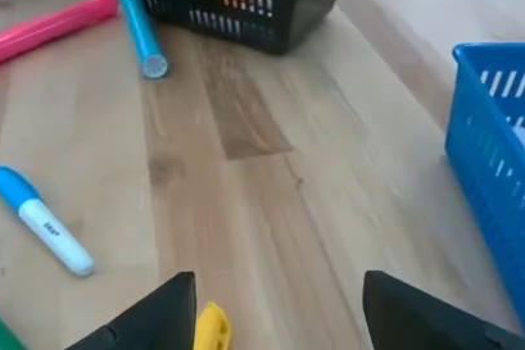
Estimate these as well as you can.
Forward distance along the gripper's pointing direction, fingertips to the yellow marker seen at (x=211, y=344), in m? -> Looks like 0.034 meters.
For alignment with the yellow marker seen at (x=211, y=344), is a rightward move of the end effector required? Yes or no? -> No.
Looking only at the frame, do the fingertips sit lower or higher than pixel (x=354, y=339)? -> In the frame, the fingertips appear higher than pixel (x=354, y=339).
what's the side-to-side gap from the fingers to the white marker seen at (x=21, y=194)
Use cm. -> Approximately 11.9 centimeters to the left.
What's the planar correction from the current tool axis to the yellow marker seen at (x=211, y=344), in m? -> Shift 0.022 meters to the left and 0.045 meters down.
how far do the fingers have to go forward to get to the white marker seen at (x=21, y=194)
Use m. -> Roughly 0.099 meters ahead of the tips.
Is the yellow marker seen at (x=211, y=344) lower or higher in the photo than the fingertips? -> The yellow marker seen at (x=211, y=344) is lower in the photo.
